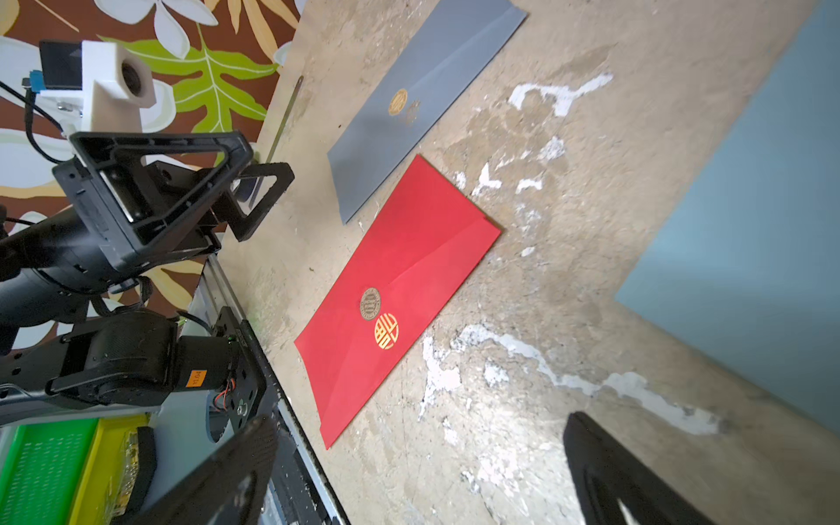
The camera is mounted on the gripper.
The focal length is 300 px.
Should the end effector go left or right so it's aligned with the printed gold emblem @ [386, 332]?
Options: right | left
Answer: left
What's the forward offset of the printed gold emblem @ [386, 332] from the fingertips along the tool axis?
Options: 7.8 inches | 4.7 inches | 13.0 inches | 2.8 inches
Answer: 4.7 inches
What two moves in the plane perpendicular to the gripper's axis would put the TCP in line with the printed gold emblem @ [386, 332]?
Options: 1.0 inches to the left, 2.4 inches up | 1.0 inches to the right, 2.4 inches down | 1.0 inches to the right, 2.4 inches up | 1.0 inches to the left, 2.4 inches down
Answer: 1.0 inches to the left, 2.4 inches down
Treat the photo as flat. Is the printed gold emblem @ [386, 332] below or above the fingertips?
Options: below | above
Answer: above
